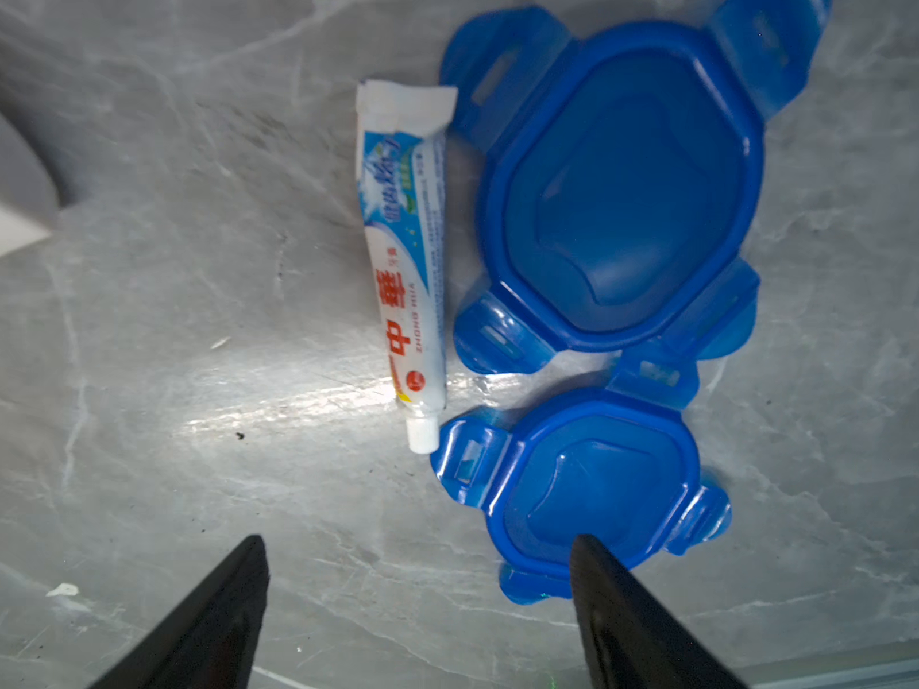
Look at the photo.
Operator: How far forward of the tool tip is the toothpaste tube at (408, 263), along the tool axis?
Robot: 4.5 centimeters forward.
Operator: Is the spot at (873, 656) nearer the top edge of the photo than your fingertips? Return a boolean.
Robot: False.
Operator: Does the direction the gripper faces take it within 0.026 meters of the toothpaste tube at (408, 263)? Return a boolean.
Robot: False
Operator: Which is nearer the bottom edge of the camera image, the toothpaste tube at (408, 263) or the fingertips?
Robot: The fingertips.
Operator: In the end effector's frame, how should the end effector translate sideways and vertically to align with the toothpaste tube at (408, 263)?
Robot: 0.4 centimeters left, then 5.6 centimeters up.
